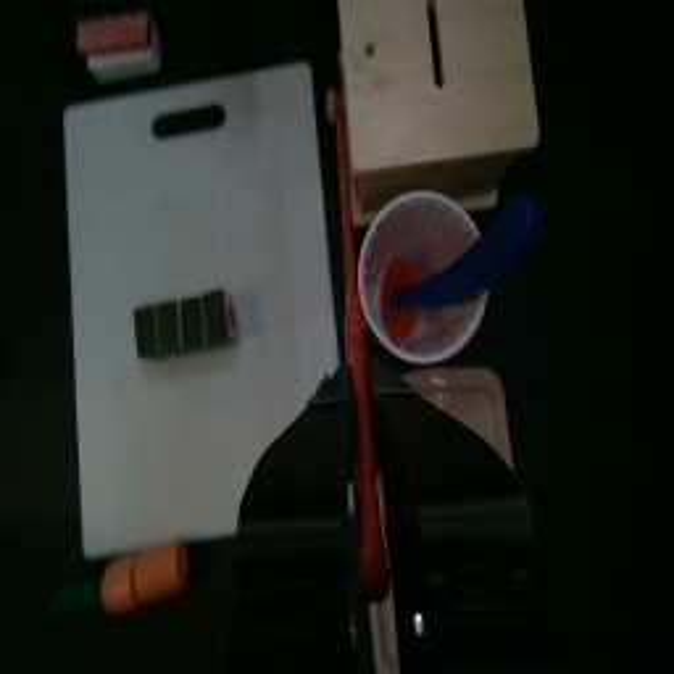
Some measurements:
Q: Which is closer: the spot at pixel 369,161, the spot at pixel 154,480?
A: spot at pixel 369,161
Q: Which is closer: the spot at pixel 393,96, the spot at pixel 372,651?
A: spot at pixel 393,96
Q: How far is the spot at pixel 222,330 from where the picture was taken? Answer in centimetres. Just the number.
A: 39.7
